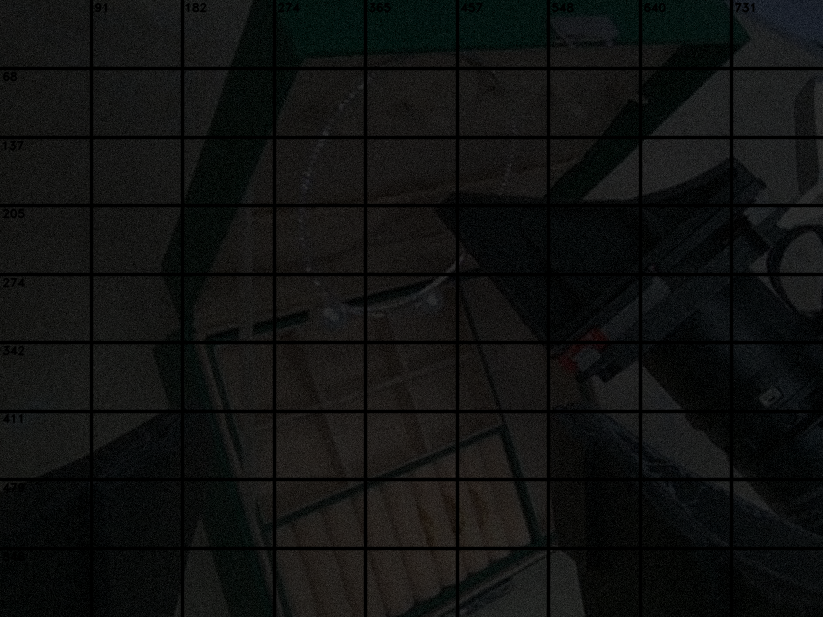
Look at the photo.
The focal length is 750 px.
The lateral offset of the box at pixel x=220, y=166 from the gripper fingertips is 64 millimetres to the left.
